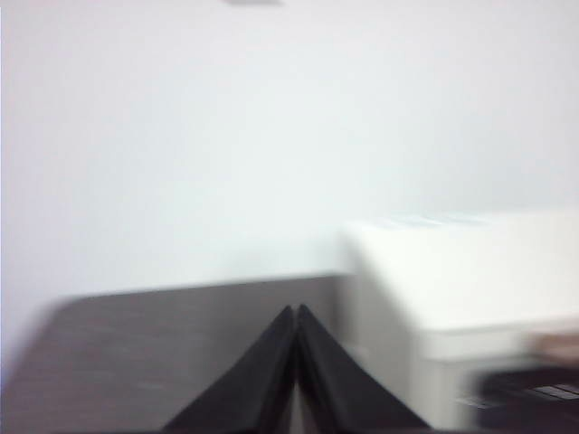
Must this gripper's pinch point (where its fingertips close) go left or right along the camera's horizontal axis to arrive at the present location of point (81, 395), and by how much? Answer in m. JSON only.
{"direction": "left", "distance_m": 0.263}

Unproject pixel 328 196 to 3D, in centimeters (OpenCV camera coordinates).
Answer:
(5.8, -3.7, 72.4)

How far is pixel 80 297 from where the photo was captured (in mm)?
713

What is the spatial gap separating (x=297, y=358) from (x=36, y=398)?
535 mm

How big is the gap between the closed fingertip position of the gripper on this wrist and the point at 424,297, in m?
0.229

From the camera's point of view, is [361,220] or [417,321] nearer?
[417,321]

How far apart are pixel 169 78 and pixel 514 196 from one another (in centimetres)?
63.4

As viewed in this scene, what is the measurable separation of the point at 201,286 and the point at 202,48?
0.400m

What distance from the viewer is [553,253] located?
1.284 feet

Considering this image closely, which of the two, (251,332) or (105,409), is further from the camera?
(251,332)

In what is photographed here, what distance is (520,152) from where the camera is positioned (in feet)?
2.422

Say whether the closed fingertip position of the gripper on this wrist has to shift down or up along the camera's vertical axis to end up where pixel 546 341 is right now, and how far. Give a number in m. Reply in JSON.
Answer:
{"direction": "down", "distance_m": 0.060}

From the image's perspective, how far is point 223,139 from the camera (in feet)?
2.191

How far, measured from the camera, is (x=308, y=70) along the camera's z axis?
65.3 cm

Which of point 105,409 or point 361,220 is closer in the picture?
point 105,409

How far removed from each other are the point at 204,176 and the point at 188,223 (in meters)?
0.087

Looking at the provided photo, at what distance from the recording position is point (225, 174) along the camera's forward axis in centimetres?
68.6

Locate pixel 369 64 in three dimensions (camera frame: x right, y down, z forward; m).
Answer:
(0.118, -0.246, 0.662)

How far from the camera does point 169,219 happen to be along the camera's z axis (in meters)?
0.696

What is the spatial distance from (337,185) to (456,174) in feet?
0.704

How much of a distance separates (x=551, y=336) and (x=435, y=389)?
0.092 m

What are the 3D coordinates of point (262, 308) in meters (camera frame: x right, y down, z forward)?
(-0.056, 0.152, 0.681)

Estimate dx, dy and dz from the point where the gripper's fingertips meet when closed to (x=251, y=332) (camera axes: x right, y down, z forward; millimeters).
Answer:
(-69, 144, 496)

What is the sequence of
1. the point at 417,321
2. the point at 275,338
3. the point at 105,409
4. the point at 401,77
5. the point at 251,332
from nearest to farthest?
the point at 275,338, the point at 417,321, the point at 105,409, the point at 251,332, the point at 401,77

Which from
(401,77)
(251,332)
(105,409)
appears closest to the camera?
(105,409)

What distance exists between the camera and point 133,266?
0.712 meters

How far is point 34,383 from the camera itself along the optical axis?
1.713 feet
